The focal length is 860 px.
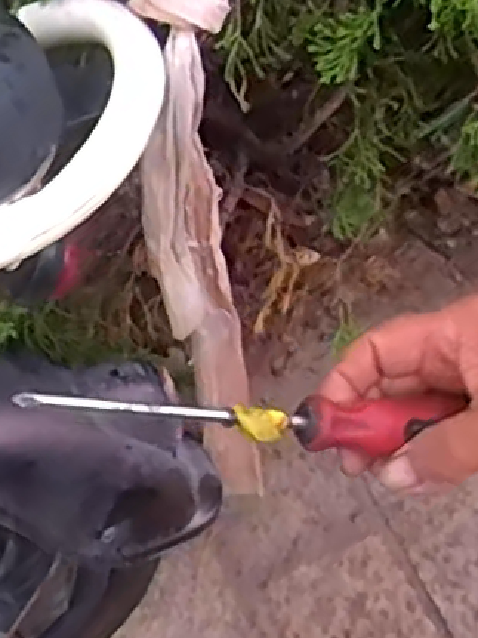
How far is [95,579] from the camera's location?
26.22 inches

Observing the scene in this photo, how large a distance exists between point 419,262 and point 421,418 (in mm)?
692

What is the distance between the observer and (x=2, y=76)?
32.8cm

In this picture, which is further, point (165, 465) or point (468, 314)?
point (165, 465)

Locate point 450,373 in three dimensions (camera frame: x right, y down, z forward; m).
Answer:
(0.093, 0.024, 0.382)

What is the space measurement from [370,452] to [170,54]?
19.5 cm

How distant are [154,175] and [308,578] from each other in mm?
531

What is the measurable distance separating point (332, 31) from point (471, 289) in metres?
0.687

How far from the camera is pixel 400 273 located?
3.381 ft

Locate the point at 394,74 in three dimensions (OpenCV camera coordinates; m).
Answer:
(0.094, -0.148, 0.531)

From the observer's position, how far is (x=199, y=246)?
0.502 meters

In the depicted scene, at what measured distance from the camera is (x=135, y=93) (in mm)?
367

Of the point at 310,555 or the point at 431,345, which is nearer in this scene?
the point at 431,345

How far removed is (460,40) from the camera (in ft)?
1.564

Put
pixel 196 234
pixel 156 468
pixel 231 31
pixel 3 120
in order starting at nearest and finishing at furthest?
pixel 3 120
pixel 231 31
pixel 196 234
pixel 156 468

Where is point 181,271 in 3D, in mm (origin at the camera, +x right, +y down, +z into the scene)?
(-32, -26, 483)

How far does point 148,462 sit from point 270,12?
0.917 ft

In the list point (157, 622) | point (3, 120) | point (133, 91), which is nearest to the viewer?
point (3, 120)

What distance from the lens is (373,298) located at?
3.297 feet

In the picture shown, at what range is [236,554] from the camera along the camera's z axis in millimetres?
823

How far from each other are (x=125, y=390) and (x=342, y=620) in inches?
15.16

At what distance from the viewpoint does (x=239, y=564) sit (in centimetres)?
82.1

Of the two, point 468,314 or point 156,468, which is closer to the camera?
point 468,314
